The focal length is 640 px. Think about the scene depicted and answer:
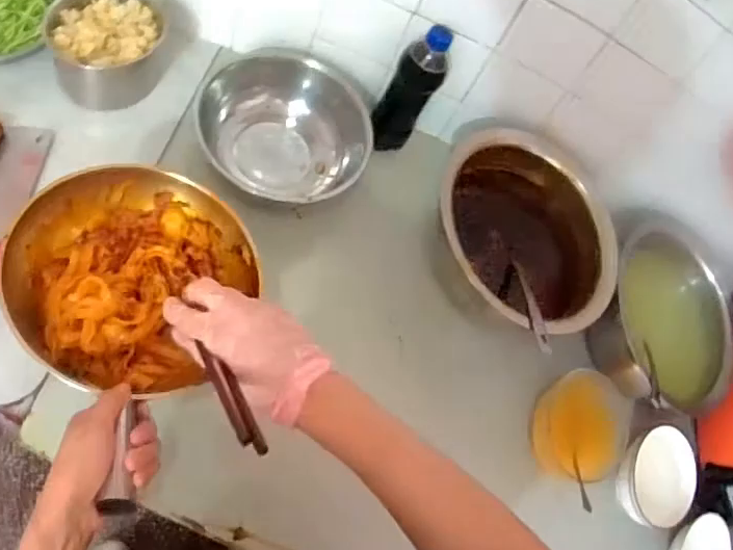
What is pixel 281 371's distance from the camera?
46.9 cm

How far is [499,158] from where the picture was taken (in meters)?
0.83

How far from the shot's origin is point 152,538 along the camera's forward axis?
4.062 ft

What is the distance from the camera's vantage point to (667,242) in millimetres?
859

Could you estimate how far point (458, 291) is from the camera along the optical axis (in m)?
0.82

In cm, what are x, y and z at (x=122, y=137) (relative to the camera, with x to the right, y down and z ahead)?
(-35.1, -20.8, 88.3)

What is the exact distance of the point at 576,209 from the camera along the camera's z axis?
0.83m

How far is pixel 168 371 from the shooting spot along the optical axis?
0.55 metres

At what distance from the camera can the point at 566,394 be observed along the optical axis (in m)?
0.78

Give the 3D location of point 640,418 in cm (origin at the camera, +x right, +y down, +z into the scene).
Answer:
(38.4, 17.6, 79.4)

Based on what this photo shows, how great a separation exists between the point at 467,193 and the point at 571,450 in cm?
35.4

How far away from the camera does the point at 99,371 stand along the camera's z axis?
0.53 meters

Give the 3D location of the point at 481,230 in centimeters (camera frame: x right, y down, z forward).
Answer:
(15.2, -5.7, 82.0)
